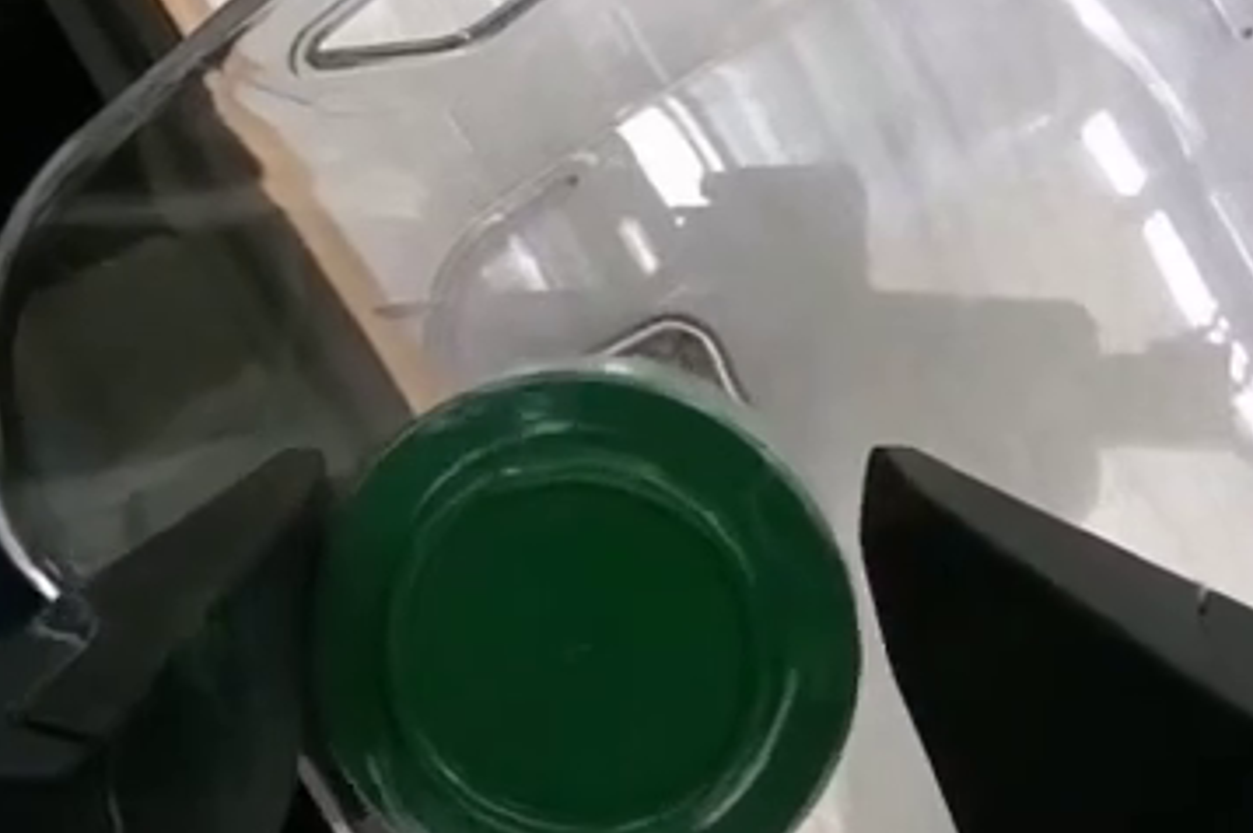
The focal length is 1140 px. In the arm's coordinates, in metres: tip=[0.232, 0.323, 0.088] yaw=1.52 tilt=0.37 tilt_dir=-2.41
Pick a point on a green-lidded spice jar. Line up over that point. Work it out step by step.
Green-lidded spice jar: pixel (593, 638)
Where the gripper would land: (624, 513)
Offset right in the picture ~ 0.001 m
Offset up in the picture ~ -0.004 m
Picture right, in the arm's axes = (cos(yaw), sin(yaw)) = (cos(1.52), sin(1.52)) = (0.051, 0.999)
Picture up, in the arm's axes = (-sin(yaw), cos(yaw)) = (-0.999, 0.051)
Move = offset right * picture right + offset up * picture up = 0.001 * (0.051, 0.999) + (-0.004) * (-0.999, 0.051) = (0.004, 0.001) m
Goal = tip + move = (0.232, 0.323) + (0.004, 0.001) = (0.236, 0.324) m
Distance to move = sqrt(0.004**2 + 0.001**2) = 0.004 m
Lined up already (within 0.02 m)? 0.004 < 0.02, so yes
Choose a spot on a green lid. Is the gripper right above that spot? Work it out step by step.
Green lid: pixel (453, 498)
Where the gripper would land: (624, 513)
Offset right in the picture ~ -0.009 m
Offset up in the picture ~ 0.007 m
Picture right, in the arm's axes = (cos(yaw), sin(yaw)) = (cos(1.52), sin(1.52)) = (0.051, 0.999)
Picture up, in the arm's axes = (-sin(yaw), cos(yaw)) = (-0.999, 0.051)
Move = offset right * picture right + offset up * picture up = -0.009 * (0.051, 0.999) + 0.007 * (-0.999, 0.051) = (-0.007, -0.009) m
Goal = tip + move = (0.232, 0.323) + (-0.007, -0.009) = (0.225, 0.314) m
Distance to move = sqrt((-0.007)**2 + (-0.009)**2) = 0.011 m
Lined up (within 0.02 m)? 0.011 < 0.02, so yes
